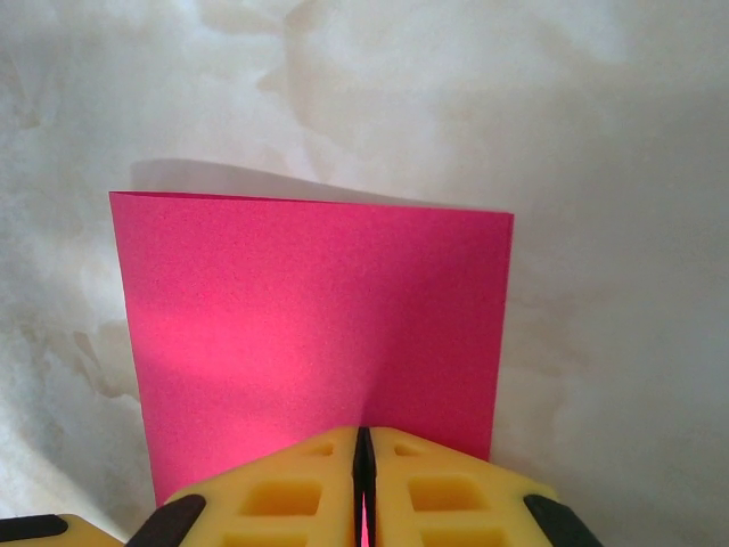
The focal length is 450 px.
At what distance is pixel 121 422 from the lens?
142 millimetres

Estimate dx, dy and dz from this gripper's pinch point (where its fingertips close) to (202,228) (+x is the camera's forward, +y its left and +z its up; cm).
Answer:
(0.6, 3.7, 4.6)

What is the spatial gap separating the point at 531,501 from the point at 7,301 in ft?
0.62

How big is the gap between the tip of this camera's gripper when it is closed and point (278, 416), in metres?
0.02

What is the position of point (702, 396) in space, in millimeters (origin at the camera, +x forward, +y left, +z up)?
(63, -48, -17)

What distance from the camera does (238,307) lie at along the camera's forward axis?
0.325 ft

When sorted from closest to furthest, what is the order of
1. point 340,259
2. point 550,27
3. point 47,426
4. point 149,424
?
point 550,27 → point 340,259 → point 149,424 → point 47,426

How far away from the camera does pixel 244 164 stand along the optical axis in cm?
9.6

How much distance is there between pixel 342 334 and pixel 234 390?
1.42 inches

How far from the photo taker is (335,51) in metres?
0.08

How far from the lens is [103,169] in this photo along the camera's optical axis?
0.12m

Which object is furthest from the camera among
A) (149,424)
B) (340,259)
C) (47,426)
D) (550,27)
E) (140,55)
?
(47,426)

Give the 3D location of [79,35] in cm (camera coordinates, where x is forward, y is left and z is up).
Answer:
(11.5, 7.4, 6.3)

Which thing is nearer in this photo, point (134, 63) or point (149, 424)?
point (134, 63)

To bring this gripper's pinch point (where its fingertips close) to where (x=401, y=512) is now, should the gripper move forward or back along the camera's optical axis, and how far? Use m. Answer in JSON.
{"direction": "back", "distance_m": 0.034}

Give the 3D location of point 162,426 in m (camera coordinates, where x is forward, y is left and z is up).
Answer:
(0.125, 0.057, -0.042)

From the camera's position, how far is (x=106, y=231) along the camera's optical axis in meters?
0.12

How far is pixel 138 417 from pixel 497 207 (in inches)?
4.86

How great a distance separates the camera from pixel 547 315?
0.233ft

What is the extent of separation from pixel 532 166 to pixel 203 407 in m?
0.10

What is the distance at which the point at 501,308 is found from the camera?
7.4cm

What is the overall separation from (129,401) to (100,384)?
1.5cm

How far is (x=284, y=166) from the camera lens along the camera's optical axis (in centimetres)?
9.1

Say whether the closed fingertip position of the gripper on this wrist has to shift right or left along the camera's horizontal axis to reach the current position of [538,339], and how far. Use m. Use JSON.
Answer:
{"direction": "right", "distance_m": 0.027}

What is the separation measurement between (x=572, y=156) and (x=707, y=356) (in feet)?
0.11

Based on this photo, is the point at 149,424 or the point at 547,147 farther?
the point at 149,424
